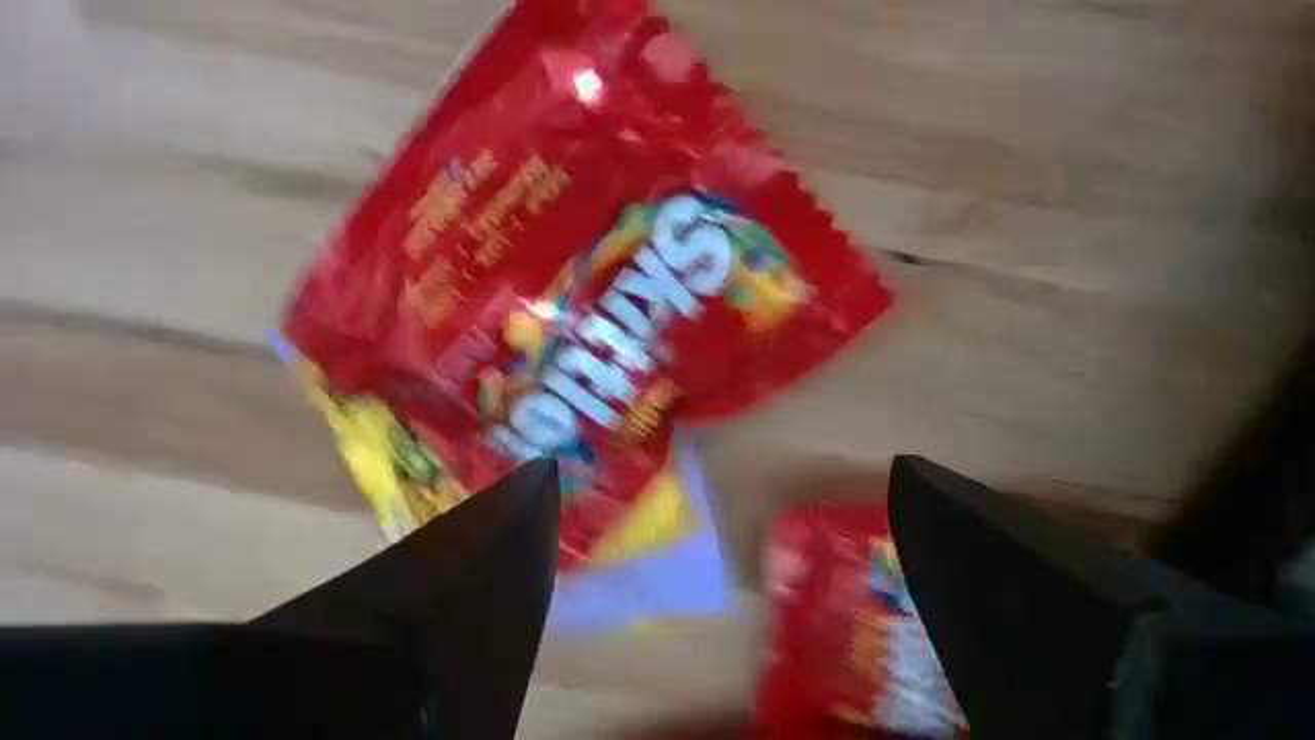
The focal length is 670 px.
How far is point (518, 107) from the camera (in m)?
0.100
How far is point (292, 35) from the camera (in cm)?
10.0
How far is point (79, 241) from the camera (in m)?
0.124
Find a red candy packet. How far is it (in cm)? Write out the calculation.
Pixel: (586, 278)
Edges: (426, 119), (686, 421)
Apparent size = sqrt((686 - 426)^2 + (421 - 119)^2) = 399 px
True size: about 6.7 cm
Depth = focal length * true size / apparent size = 670 * 6.7 / 399 = 11.3 cm
